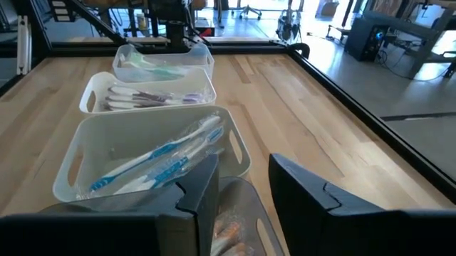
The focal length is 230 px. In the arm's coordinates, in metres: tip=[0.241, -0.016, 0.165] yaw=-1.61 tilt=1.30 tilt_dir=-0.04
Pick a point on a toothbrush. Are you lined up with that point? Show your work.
Toothbrush: at (211, 121)
Spot straight below the gripper: below the picture
Error right in the picture ≈ -0.031 m
Error up in the picture ≈ 0.187 m
Picture right, in the arm's axes = (cos(yaw), sin(yaw)) = (cos(-1.61), sin(-1.61)) = (-0.039, -0.999)
Picture up, in the arm's axes = (-sin(yaw), cos(yaw)) = (0.999, -0.039)
Move = error right × picture right + error up × picture up = -0.031 × (-0.039, -0.999) + 0.187 × (0.999, -0.039) = (0.188, 0.024) m
Goal = tip + move = (0.241, -0.016) + (0.188, 0.024) = (0.429, 0.008) m
Length of the move = √(0.188² + 0.024²) = 0.190 m
Lined up (within 0.02 m)? 0.190 ≥ 0.02, so no
